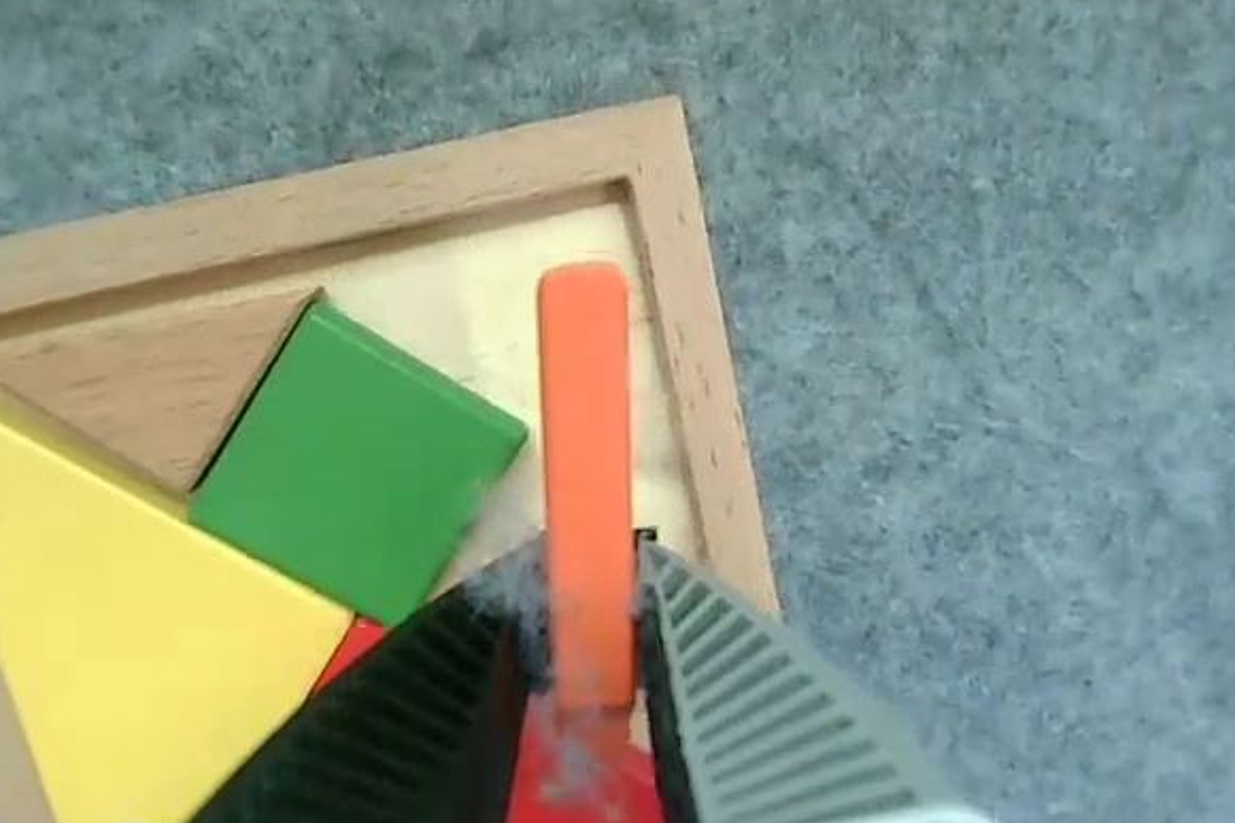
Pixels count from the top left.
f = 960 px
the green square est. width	3.4 cm
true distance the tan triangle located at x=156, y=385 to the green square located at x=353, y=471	2.9 cm
